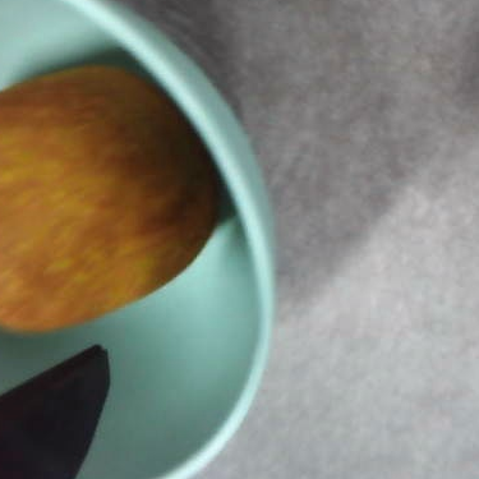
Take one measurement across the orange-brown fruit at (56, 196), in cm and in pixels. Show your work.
Real size ≈ 5.3 cm
Opposite edges: (12, 86), (104, 313)
Apparent size = √((104 - 12)² + (313 - 86)²) = 245 px
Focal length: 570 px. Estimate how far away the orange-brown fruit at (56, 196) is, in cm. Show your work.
Depth = focal length · real size / apparent size = 570 · 5.3 / 245 = 12.3 cm
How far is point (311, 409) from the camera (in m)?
0.18
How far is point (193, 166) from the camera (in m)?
0.13
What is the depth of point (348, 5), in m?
0.14
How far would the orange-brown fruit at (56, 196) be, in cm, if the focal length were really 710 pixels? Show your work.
Depth = focal length · real size / apparent size = 710 · 5.3 / 245 = 15.4 cm
